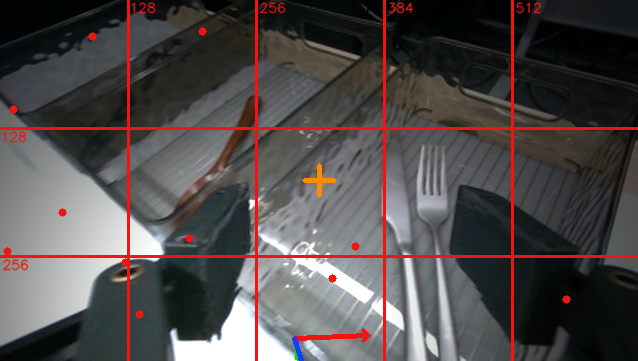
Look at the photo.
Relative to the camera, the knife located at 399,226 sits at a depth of 9.8 inches.
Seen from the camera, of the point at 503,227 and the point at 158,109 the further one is the point at 158,109.
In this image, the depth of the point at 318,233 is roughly 9.9 inches.
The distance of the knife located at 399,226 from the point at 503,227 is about 6.9 inches.
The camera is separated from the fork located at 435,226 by 9.6 inches.
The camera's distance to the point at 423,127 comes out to 12.5 inches.
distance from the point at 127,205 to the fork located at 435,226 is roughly 8.2 inches
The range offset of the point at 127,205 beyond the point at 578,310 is 5.0 inches.
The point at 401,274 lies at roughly 8.7 inches from the camera.
